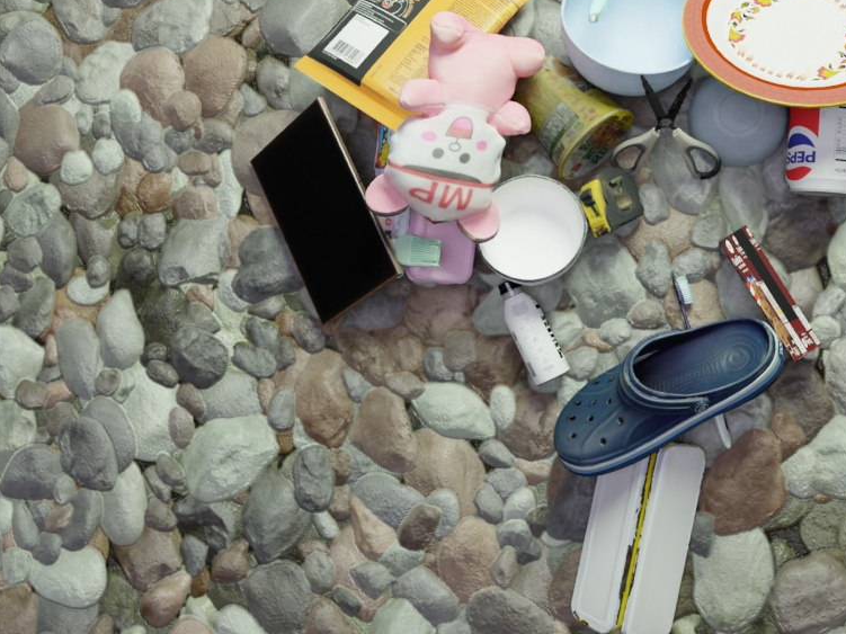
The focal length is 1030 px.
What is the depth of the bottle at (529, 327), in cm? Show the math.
Endpoints: (505, 281), (553, 380)
True size ≈ 11.7 cm
Size in the image = √((553 − 505)² + (380 − 281)²) = 110 px
Distance from the camera = focal length × true size / size in the image = 1030 × 11.7 / 110 = 109.6 cm
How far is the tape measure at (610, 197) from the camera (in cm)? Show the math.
Endpoints: (599, 171), (620, 228)
True size ≈ 6.3 cm
Size in the image = √((620 − 599)² + (228 − 171)²) = 61 px
Distance from the camera = focal length × true size / size in the image = 1030 × 6.3 / 61 = 106.4 cm
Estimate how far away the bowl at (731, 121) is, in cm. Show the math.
Endpoints: (690, 102), (783, 140)
True size ≈ 10.5 cm
Size in the image = √((783 − 690)² + (140 − 102)²) = 100 px
Distance from the camera = focal length × true size / size in the image = 1030 × 10.5 / 100 = 108.2 cm
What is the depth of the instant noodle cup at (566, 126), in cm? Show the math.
Endpoints: (523, 79), (599, 165)
True size ≈ 12.1 cm
Size in the image = √((599 − 523)² + (165 − 79)²) = 115 px
Distance from the camera = focal length × true size / size in the image = 1030 × 12.1 / 115 = 108.4 cm
